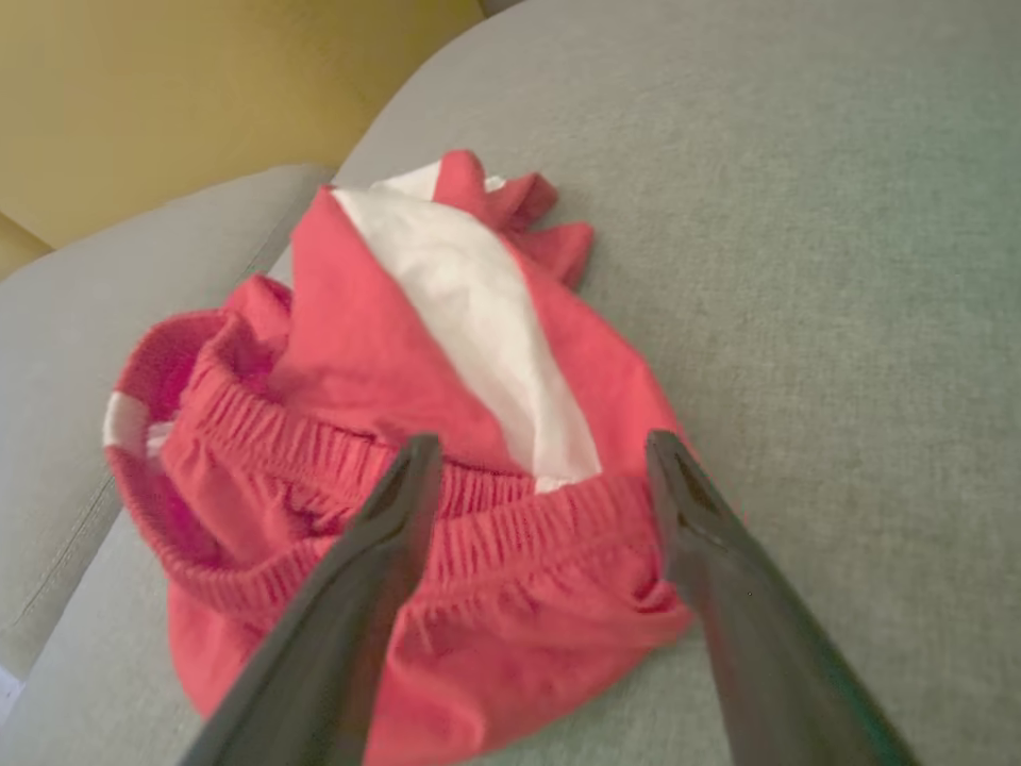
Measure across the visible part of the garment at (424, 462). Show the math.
Actual span ≈ 13.8 cm
Opposite edges: (153, 551), (659, 387)
Apparent span = √((659 - 153)² + (551 - 387)²) = 532 px
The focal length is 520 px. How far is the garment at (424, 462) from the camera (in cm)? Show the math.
Depth = focal length · actual span / apparent span = 520 · 13.8 / 532 = 13.5 cm
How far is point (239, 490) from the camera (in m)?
0.134
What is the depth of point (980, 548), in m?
0.109
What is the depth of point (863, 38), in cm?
20.9
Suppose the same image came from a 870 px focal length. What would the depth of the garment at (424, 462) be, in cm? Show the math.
Depth = focal length · actual span / apparent span = 870 · 13.8 / 532 = 22.6 cm
